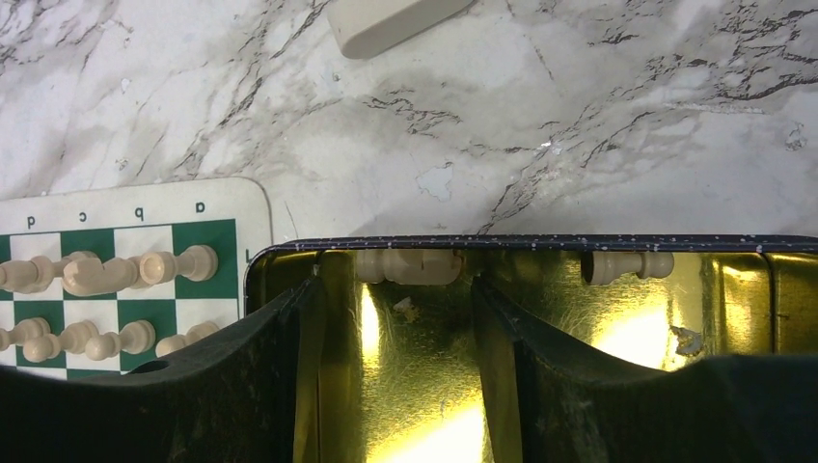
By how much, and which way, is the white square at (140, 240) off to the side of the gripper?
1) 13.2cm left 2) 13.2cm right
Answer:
1
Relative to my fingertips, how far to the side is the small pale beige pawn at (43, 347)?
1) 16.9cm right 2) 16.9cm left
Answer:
2
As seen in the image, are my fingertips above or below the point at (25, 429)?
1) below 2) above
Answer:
2
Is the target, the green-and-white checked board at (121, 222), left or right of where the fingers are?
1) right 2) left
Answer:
2
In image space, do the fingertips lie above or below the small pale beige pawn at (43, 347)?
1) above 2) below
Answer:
1
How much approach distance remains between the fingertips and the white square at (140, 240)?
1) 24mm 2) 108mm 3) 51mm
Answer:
3
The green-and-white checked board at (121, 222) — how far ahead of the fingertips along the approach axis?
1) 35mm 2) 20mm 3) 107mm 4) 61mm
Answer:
4
